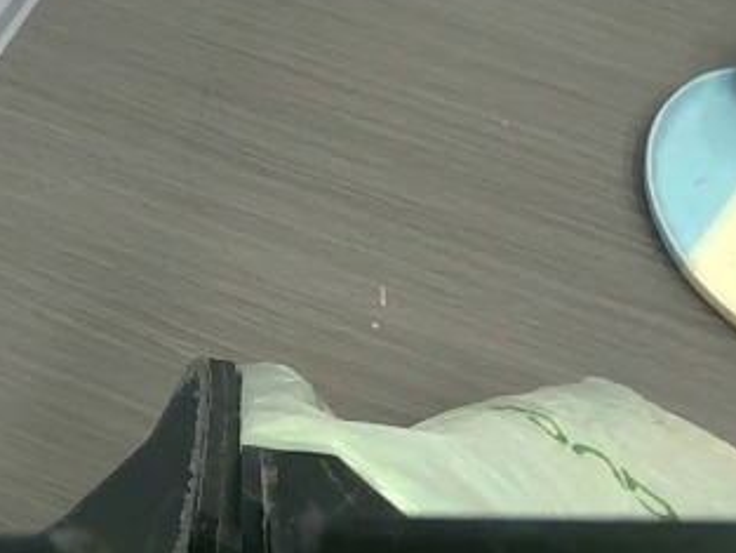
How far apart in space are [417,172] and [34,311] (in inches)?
8.58

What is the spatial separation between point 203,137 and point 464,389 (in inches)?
7.50

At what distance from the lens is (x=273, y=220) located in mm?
475

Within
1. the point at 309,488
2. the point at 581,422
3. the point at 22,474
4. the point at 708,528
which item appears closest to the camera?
the point at 708,528

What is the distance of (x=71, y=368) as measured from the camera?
0.409 metres

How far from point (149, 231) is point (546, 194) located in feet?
0.723

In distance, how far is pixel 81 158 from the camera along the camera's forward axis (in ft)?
1.531

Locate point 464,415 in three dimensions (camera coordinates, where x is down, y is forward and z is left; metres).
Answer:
(0.062, 0.423, -0.042)

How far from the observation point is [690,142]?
559 millimetres

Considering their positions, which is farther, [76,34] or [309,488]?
[76,34]

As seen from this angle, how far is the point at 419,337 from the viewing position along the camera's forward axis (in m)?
0.460

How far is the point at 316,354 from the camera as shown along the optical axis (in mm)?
442

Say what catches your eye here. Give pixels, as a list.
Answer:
- green film (563, 457)

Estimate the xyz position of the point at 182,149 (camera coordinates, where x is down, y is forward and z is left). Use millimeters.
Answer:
(-68, 485, 99)

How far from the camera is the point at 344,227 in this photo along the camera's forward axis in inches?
19.01

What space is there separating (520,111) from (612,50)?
9.0 cm

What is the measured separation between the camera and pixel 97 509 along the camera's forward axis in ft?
0.288

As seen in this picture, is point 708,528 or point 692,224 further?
point 692,224
